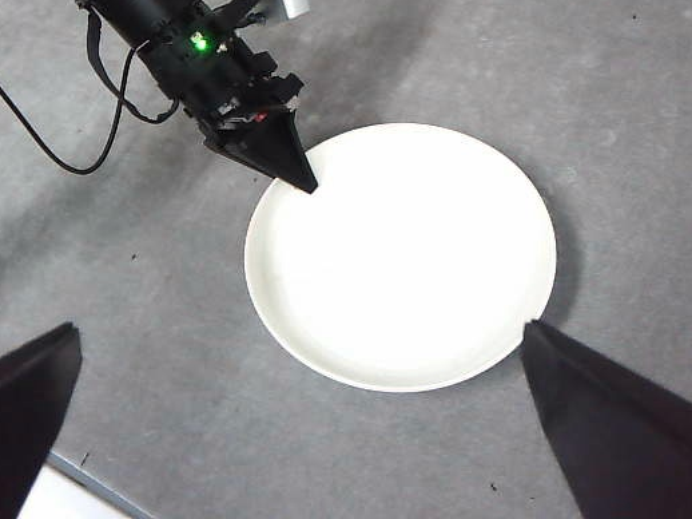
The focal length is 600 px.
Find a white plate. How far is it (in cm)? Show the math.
Pixel: (398, 278)
Edge pixels: (245, 258), (555, 258)
Size in the image = 555 - 245 = 310 px
Physical size ≈ 21.0 cm
Distance = focal length · physical size / size in the image = 600 · 21.0 / 310 = 40.6 cm
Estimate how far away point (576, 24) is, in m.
0.506
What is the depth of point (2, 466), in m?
0.096
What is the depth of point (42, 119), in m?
0.632
